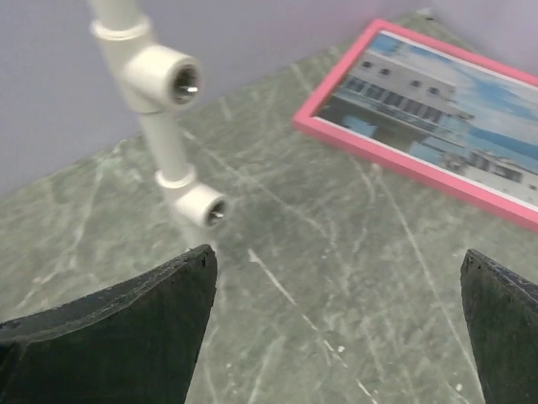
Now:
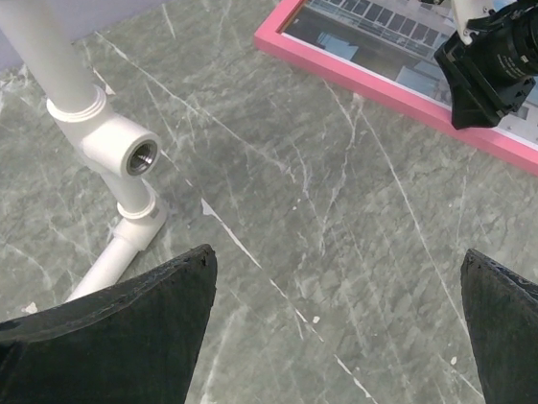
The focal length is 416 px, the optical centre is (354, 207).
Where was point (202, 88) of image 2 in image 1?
[251, 161]
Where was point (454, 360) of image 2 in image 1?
[459, 387]
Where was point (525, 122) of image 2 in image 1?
[519, 185]
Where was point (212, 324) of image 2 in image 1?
[255, 349]
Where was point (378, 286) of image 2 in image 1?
[393, 322]
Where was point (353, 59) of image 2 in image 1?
[372, 136]
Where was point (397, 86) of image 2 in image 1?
[409, 157]
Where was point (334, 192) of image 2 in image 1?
[356, 244]
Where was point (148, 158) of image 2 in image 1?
[220, 214]
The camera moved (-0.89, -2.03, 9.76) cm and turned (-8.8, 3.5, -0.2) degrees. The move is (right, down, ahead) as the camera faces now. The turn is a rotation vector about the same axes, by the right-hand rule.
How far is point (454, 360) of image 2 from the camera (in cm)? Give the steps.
In image 1: (459, 387)
Lens distortion: small
Without the rotation = (459, 387) rotated by (8.8, -3.5, 0.2) degrees = (427, 314)
Disparity in y = 314 - 360 = -46 px
Pixels from centre = 314 - 207 = 107 px
Depth = (focal length * move down - pixels from centre * move ahead) / disparity = (416 * (-2.03) - 107 * 9.76) / (-46) = (-844.48 - 1044.32) / (-46) = -1888.8 / (-46) = 41.1 cm
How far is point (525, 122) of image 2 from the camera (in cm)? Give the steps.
In image 1: (519, 185)
Lens distortion: small
Without the rotation = (519, 185) rotated by (8.8, -3.5, 0.2) degrees = (493, 122)
Disparity in x = 493 - 525 = -32 px
Pixels from centre = 493 - 354 = 139 px
Depth = (focal length * move right - pixels from centre * move ahead) / disparity = (416 * (-0.89) - 139 * 9.76) / (-32) = (-370.24 - 1356.64) / (-32) = -1726.88 / (-32) = 54.0 cm
